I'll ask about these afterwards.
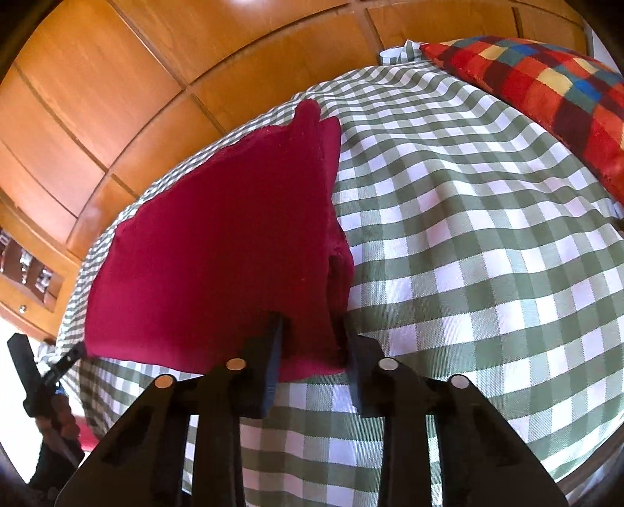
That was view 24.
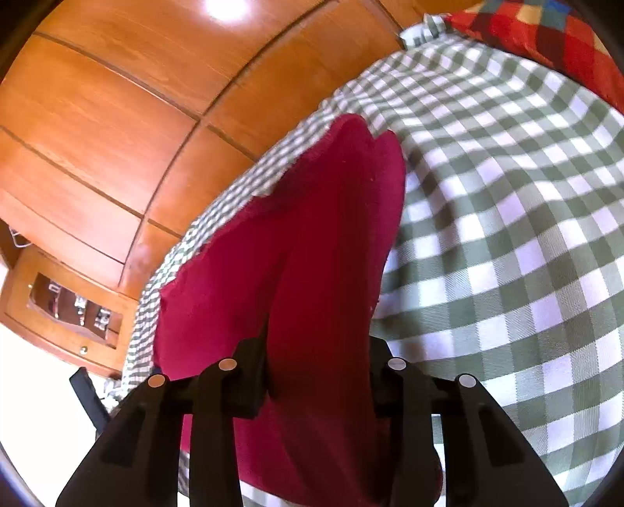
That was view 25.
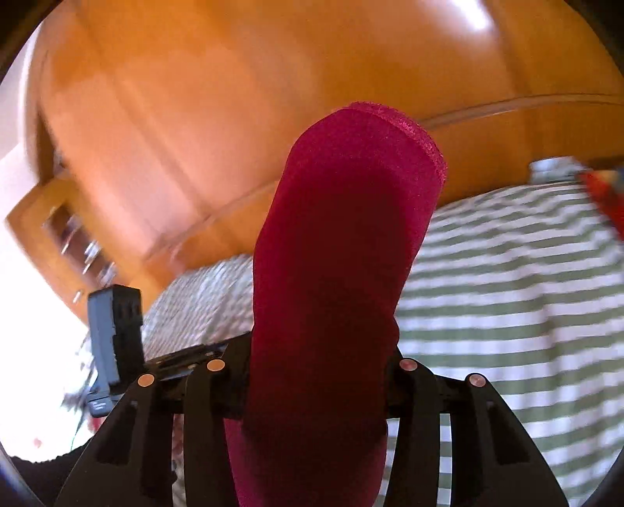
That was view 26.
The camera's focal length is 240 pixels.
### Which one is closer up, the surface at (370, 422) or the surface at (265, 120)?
The surface at (370, 422), it seems.

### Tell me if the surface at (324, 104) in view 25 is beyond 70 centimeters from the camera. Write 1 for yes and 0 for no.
0

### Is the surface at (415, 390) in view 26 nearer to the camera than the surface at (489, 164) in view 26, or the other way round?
The surface at (415, 390) in view 26, I think.

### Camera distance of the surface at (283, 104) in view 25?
35.0 centimeters from the camera.

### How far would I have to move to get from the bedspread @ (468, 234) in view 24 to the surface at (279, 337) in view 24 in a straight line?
Roughly 11.4 centimeters.

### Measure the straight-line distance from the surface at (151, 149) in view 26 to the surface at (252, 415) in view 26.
Estimated: 68.0 centimeters.

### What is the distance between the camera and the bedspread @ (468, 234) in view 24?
It's roughly 11.4 centimeters from the lens.

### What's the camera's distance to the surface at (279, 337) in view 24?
10.4 centimeters, roughly.

